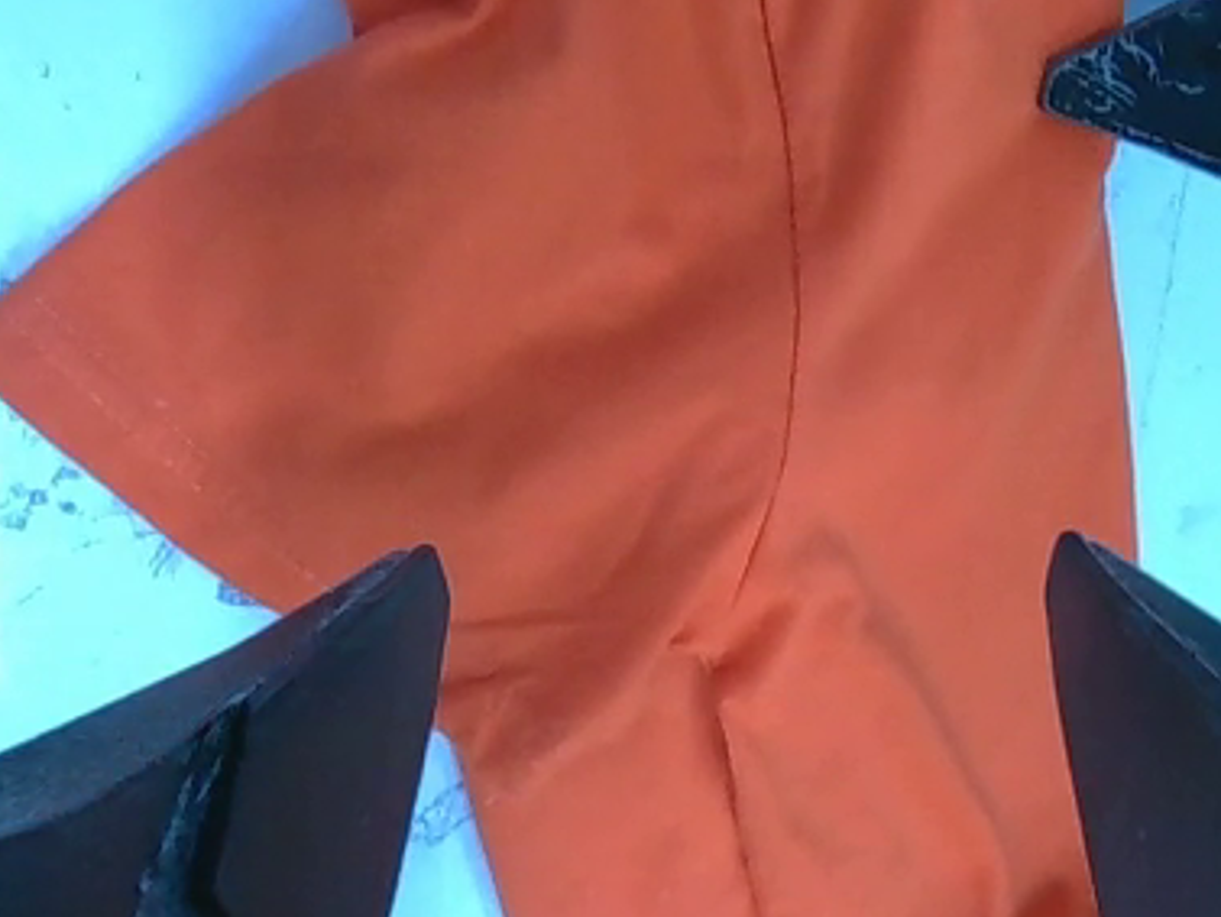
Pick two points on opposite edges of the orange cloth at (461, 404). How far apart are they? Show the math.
Actual size ≈ 26.7 cm
Edges: (18, 407), (1122, 402)
Apparent size = √((1122 - 18)² + (407 - 402)²) = 1104 px
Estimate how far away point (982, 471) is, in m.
0.340
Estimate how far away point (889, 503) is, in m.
0.329
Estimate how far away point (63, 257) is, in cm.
24.0
